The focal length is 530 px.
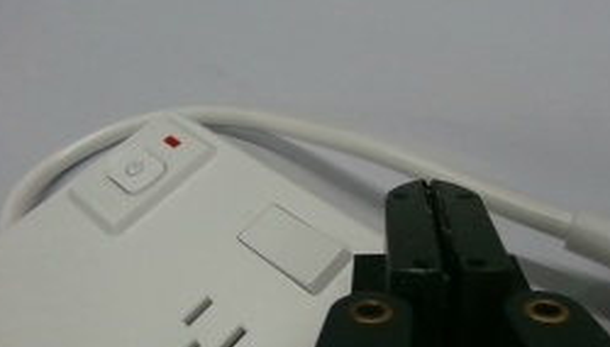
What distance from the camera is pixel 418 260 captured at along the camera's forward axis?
0.077 m

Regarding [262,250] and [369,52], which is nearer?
[262,250]

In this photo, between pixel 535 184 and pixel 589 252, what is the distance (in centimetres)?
4.5

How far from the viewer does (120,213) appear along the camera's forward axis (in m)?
0.155

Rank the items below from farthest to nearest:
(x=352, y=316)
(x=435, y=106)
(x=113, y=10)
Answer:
(x=113, y=10)
(x=435, y=106)
(x=352, y=316)

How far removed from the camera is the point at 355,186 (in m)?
0.176

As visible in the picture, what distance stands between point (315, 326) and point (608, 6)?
0.184m

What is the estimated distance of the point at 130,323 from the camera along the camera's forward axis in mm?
131

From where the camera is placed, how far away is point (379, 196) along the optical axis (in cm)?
17.1

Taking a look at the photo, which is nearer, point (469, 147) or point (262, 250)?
point (262, 250)

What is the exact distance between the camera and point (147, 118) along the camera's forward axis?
0.713 feet

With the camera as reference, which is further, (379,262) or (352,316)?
(379,262)

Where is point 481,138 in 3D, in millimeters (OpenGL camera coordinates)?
(61, 12, -176)

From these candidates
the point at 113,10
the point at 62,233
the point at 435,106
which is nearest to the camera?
the point at 62,233

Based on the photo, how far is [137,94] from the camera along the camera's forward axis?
23.9cm

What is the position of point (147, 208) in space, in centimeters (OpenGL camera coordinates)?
(-4.3, -1.0, -15.5)

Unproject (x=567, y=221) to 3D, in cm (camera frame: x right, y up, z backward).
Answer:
(6.3, -1.1, -12.0)

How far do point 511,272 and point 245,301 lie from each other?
7.1 cm

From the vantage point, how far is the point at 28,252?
155 mm

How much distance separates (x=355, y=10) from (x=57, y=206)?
0.492 feet

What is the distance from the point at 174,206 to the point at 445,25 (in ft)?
0.454

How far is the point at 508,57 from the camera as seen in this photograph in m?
0.200

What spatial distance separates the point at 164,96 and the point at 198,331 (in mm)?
133
